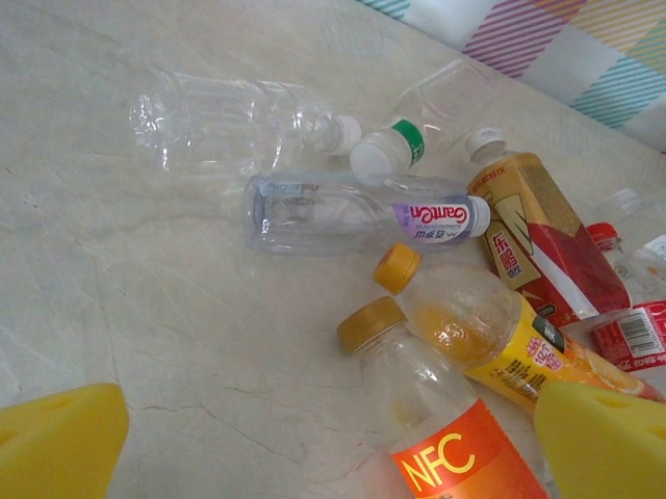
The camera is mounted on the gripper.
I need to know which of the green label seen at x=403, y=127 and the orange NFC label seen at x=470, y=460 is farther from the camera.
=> the green label
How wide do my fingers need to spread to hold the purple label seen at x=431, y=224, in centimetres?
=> 2.6 centimetres
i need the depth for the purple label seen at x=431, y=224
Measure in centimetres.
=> 27.1 centimetres
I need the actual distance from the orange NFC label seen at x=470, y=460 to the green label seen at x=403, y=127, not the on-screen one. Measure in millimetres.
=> 227 millimetres
